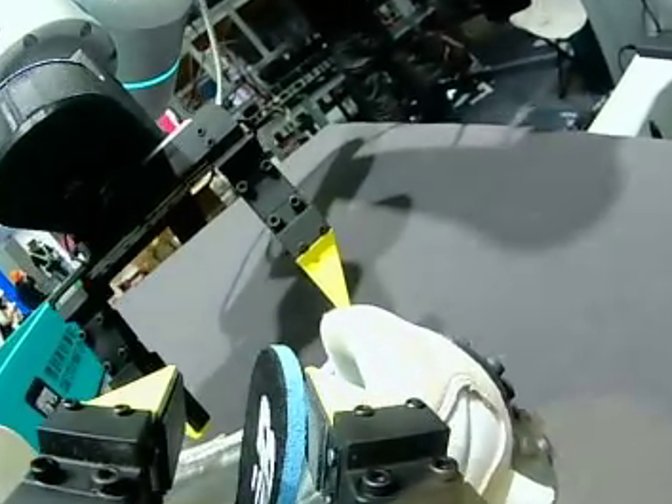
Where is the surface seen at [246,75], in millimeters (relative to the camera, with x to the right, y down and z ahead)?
(-483, -1005, 2092)

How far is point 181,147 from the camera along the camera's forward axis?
16.0cm

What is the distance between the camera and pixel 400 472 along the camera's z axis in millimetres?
71

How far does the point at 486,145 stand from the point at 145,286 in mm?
724

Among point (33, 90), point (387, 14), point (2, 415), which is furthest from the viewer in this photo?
point (387, 14)

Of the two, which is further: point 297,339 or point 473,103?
point 473,103

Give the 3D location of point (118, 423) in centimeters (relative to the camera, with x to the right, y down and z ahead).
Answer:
(-4.6, 3.9, 7.4)

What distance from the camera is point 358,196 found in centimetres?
49.7

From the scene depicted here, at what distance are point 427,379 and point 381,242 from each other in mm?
279

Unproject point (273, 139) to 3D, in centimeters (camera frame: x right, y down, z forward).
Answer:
(-35.7, -65.4, 226.7)

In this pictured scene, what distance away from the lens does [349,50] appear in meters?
2.25

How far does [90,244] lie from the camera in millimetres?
172

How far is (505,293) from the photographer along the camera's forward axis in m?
0.24

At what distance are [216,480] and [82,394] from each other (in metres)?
0.43

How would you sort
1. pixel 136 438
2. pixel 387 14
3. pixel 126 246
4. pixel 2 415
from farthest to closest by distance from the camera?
pixel 387 14 → pixel 2 415 → pixel 126 246 → pixel 136 438

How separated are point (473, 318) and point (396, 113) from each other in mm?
2453

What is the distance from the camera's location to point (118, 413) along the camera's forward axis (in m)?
0.08

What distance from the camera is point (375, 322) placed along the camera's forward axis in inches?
4.98

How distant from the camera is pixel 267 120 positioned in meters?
2.19

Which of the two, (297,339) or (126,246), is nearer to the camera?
(126,246)

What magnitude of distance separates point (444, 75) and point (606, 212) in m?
2.72

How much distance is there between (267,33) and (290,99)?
0.42m

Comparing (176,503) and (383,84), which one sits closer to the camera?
(176,503)
